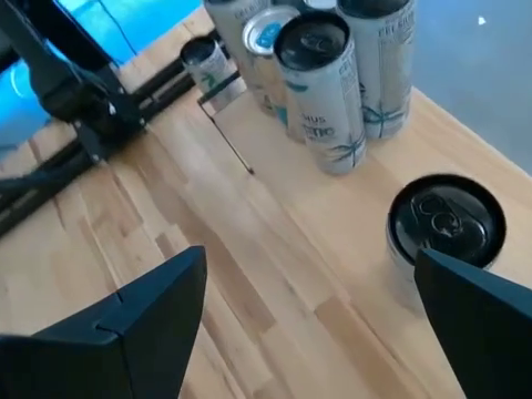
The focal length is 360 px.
**Question:** If the gripper's shell got scuffed by the lid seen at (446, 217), which side, left or right in the camera's view, would the scuff most likely be on?
**Answer:** Right.

**Question:** Turning the photo upside down by flipping it top to bottom, on which side would the lid appear, left or right?
**Answer:** Right.

